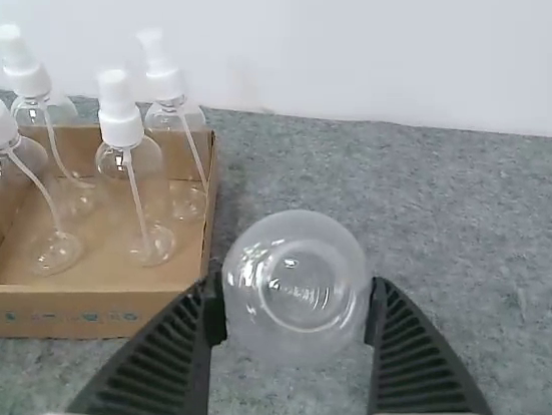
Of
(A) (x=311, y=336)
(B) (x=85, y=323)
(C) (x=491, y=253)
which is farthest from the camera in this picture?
(C) (x=491, y=253)

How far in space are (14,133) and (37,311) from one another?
0.335 feet

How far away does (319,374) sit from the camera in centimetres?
27.8

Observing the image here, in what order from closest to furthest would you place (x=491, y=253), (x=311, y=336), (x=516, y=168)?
(x=311, y=336) < (x=491, y=253) < (x=516, y=168)

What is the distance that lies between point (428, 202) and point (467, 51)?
0.152 m

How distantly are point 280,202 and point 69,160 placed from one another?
6.76 inches

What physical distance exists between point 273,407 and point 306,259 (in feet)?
0.560

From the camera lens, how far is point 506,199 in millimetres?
386

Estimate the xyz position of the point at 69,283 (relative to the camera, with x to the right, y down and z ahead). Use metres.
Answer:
(-0.141, 0.052, 0.321)

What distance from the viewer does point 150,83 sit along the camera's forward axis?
28.8 cm

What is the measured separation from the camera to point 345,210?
37.6cm

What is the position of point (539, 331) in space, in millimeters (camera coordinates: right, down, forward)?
(177, 83, 298)

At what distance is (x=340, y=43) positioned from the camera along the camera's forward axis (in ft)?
1.382

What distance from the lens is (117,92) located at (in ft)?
0.825

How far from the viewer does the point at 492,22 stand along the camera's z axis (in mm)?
391

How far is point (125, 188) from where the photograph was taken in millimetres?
298

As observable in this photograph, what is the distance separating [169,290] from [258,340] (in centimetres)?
14.2

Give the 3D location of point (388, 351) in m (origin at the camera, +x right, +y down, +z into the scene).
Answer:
(0.025, 0.032, 0.099)

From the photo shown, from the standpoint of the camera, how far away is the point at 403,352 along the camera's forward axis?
0.097m

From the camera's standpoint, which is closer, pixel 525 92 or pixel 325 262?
pixel 325 262

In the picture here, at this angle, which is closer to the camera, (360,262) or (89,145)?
(360,262)

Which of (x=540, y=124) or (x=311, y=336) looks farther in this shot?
(x=540, y=124)

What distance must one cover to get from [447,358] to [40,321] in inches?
10.08
